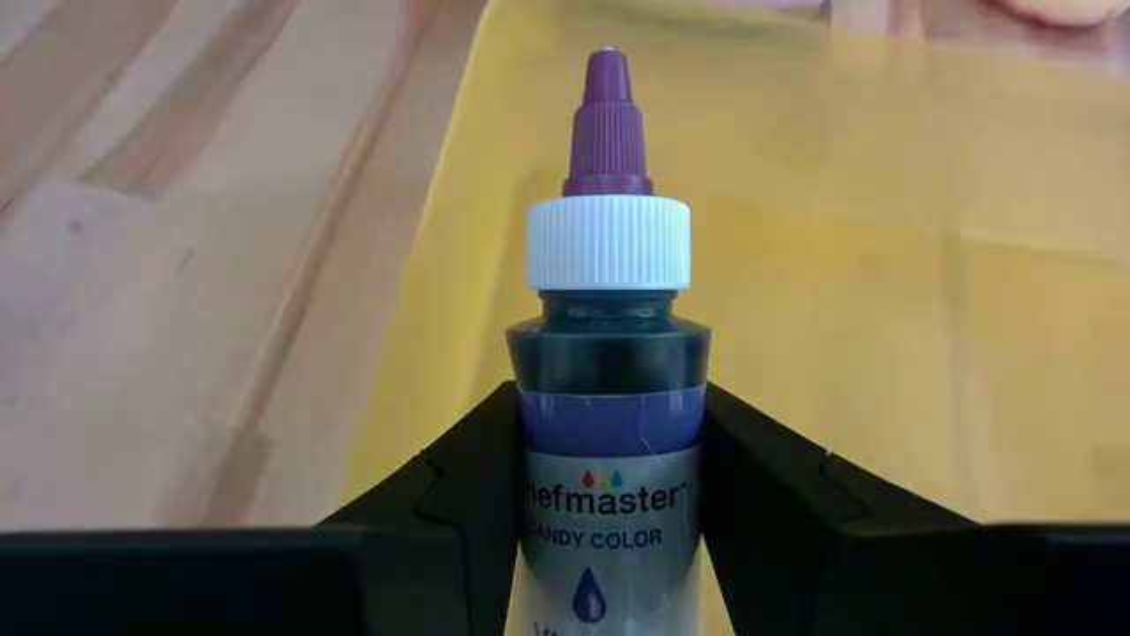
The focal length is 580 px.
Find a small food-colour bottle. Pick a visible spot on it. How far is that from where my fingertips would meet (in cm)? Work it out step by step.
Where the fingertips would meet: pixel (620, 418), depth ≈ 10.9 cm
Small food-colour bottle: pixel (610, 336), depth ≈ 8.2 cm
Ahead = object depth − fingertip depth = 8.2 − 10.9 = -2.7 cm
Right of the fingertips ≈ -0.4 cm
Down from the fingertips ≈ -1.6 cm
Total distance = √(ahead² + right² + down²) = √((-2.7)² + (-0.4)² + (-1.6)²) = 3.2 cm
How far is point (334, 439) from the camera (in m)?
0.165
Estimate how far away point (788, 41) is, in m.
0.245
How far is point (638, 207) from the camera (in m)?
0.086
